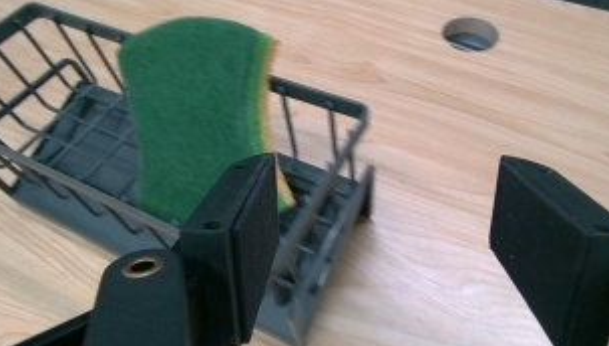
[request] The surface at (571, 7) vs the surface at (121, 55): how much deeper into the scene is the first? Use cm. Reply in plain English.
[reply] 16.3 cm, approximately.
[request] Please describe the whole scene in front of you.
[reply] A dark wire basket stands on a light wood-grain tabletop, with a green and yellow sponge upright inside it. Two black gripper fingers reach in from the bottom and right of the view. A round hole can be seen in the tabletop near the top right.
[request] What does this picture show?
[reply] It shows a green and yellow sponge in a dark wire basket on a wooden-looking table, with your black gripper fingers in the foreground.
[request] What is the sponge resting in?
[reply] The sponge is in the dark wire basket.
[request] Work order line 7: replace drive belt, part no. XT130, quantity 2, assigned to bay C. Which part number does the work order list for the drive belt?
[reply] The part number listed is XT130.
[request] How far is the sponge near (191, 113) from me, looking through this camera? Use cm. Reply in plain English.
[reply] I'd estimate 20.6 cm.
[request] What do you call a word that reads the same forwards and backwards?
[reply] A word that reads the same in both directions is called a palindrome.
